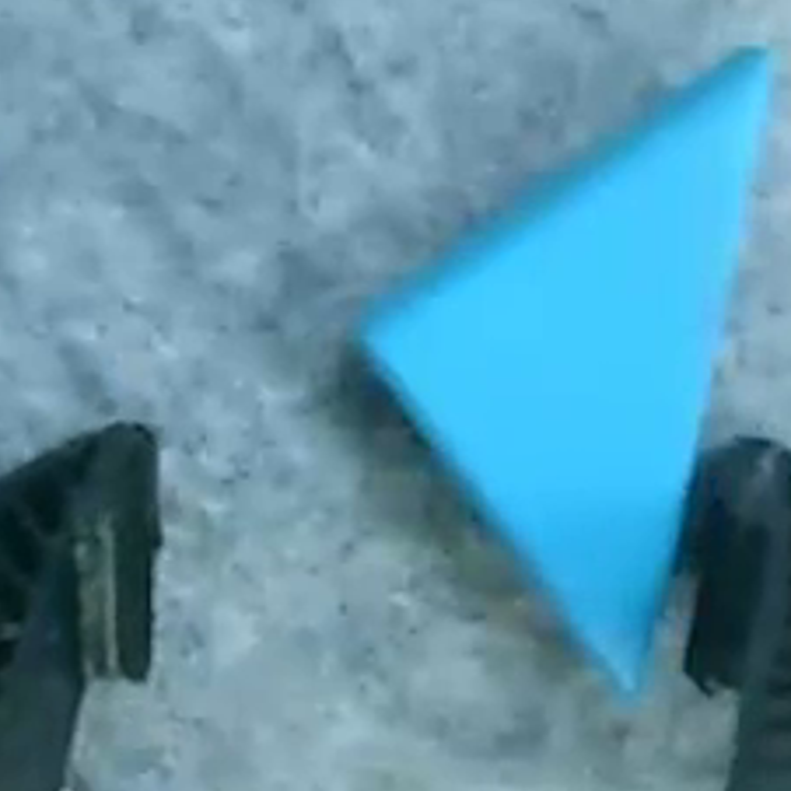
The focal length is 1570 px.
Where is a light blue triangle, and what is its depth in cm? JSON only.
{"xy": [551, 351], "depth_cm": 10.7}
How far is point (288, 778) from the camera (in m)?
0.119
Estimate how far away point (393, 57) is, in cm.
11.3
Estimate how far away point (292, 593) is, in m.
0.118
